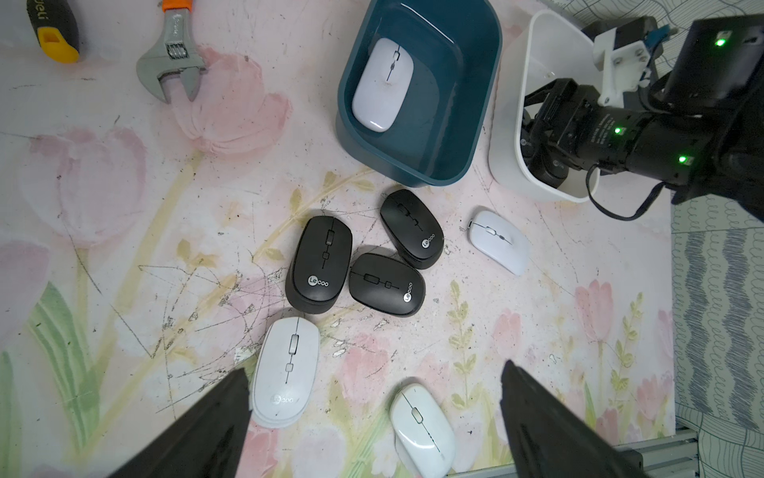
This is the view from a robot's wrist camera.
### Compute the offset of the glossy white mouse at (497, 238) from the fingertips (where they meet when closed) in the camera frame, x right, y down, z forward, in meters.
(0.166, -0.044, 0.272)

